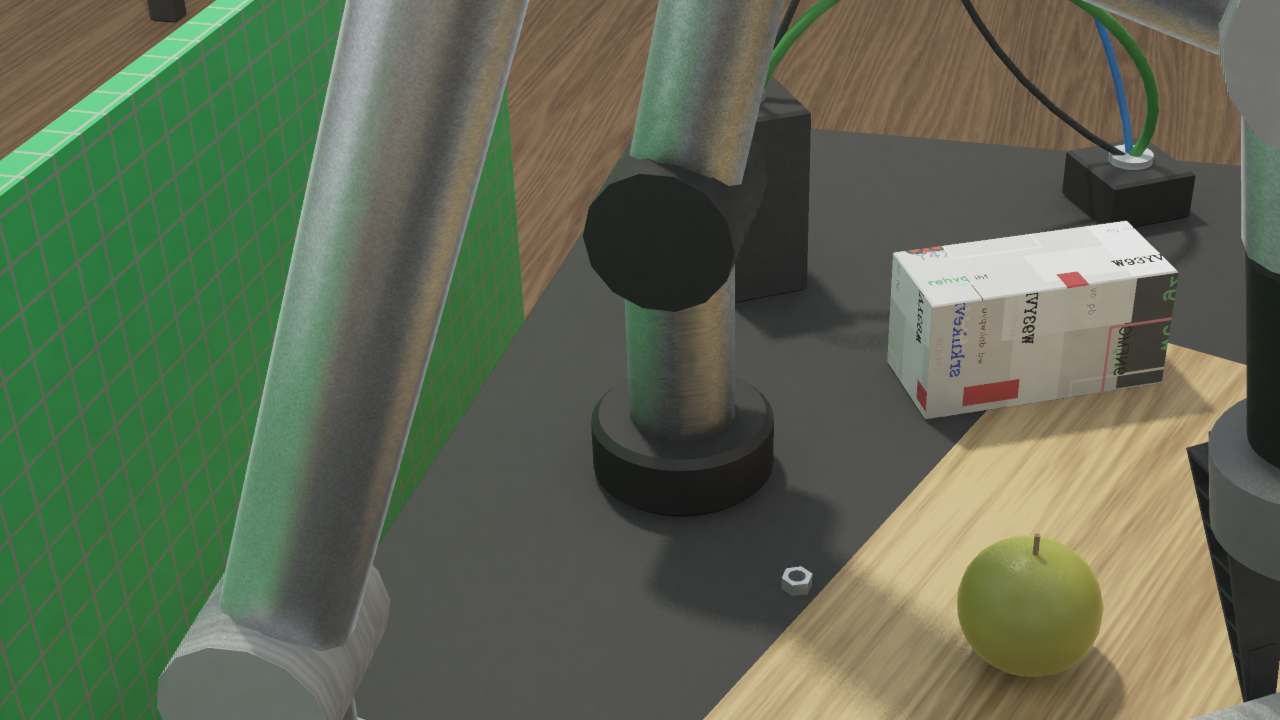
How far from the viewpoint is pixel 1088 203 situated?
1124mm

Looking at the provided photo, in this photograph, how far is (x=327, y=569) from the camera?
0.585m

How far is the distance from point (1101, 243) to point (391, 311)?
53.7cm

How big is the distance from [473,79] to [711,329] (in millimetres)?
367

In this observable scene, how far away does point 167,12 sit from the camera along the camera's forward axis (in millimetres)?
3375

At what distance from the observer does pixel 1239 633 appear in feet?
1.945

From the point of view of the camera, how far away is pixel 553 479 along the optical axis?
0.899 meters

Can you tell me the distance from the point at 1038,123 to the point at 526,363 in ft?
6.723

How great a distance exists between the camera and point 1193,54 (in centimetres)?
309.9

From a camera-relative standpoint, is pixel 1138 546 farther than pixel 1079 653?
Yes

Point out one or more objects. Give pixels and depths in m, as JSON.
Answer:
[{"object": "nut", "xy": [796, 576], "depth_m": 0.821}]

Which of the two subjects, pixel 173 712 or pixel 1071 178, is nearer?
pixel 173 712

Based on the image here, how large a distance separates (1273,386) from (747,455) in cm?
39.3

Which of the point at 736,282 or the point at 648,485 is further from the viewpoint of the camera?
the point at 736,282

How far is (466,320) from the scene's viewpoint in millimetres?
1298

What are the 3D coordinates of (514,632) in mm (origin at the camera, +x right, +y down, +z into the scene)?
(-58, 126, 798)

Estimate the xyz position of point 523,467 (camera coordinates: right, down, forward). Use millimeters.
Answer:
(-61, 56, 909)

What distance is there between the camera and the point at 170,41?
87.5cm
